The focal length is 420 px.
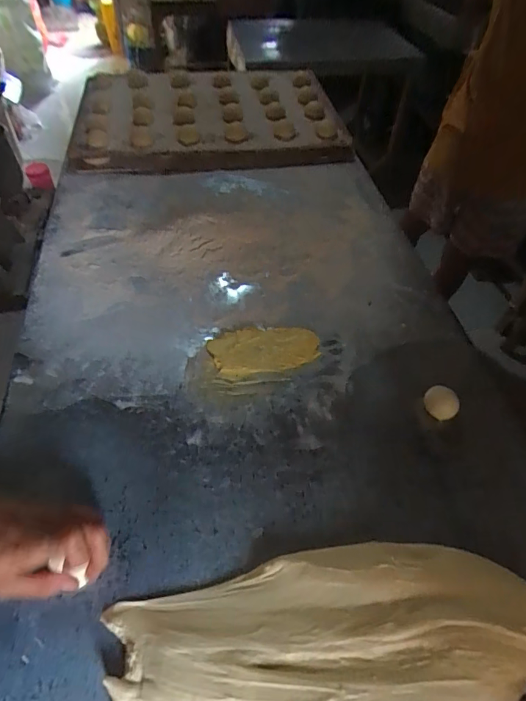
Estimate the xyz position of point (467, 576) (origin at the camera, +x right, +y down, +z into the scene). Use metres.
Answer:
(0.193, 0.213, 0.394)

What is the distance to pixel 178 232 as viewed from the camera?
2.365ft

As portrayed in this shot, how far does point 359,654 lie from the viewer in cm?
35.7

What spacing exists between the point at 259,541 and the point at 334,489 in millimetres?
99

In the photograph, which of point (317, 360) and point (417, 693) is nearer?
point (417, 693)

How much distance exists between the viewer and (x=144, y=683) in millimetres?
341

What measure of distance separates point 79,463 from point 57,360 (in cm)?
15.7

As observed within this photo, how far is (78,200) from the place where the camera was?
85.5 centimetres

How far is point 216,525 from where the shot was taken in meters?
0.433

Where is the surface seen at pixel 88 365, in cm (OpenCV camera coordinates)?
(-22.9, 2.0, 54.8)

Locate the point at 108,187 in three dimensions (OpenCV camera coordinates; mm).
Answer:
(-321, -340, 871)

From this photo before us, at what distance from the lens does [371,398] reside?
54.1 centimetres

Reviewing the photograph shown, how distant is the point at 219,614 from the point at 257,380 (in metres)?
0.263

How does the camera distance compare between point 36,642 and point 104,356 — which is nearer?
point 36,642

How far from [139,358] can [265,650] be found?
0.360 metres

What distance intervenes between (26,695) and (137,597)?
105mm

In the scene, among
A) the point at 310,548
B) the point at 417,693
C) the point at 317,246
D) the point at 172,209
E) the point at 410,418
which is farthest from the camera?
the point at 172,209

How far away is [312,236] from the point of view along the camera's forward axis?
722mm

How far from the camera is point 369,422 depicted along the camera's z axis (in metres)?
0.518

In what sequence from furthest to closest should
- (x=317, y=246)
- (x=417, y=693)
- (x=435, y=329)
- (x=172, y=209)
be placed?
(x=172, y=209)
(x=317, y=246)
(x=435, y=329)
(x=417, y=693)

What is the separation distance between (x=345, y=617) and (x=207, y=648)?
0.401ft

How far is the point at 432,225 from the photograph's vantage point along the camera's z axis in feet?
5.137
